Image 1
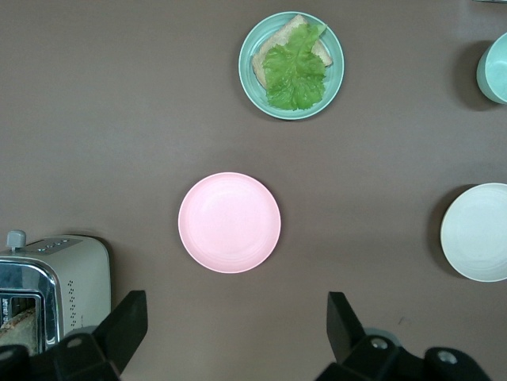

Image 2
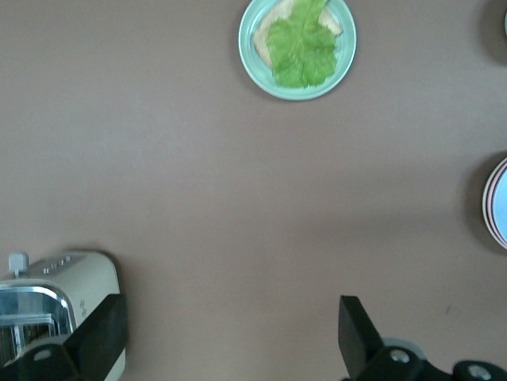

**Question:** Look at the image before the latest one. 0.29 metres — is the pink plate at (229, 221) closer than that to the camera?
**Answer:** No

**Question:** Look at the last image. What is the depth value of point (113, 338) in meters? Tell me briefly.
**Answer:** Point (113, 338) sits 0.140 metres from the camera.

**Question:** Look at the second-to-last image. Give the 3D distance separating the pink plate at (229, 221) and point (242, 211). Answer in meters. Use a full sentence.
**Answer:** The distance of the pink plate at (229, 221) from point (242, 211) is about 0.034 metres.

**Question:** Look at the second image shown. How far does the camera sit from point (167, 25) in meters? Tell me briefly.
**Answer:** The depth of point (167, 25) is 0.618 metres.

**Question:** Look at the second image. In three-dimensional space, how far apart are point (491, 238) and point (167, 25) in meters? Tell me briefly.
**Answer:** The Euclidean distance from point (491, 238) to point (167, 25) measures 0.697 metres.

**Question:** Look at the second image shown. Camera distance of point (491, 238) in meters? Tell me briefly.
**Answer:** The photo places point (491, 238) at a depth of 0.653 metres.

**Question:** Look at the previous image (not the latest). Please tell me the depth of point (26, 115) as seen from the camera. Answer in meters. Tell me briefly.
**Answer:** In camera coordinates, point (26, 115) has a depth of 0.599 metres.

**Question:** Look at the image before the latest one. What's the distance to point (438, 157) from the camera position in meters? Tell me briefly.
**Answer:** The distance between the lens and point (438, 157) is 0.611 metres.

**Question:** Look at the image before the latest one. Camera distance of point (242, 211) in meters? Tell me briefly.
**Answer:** The distance from the camera to point (242, 211) is 0.615 metres.

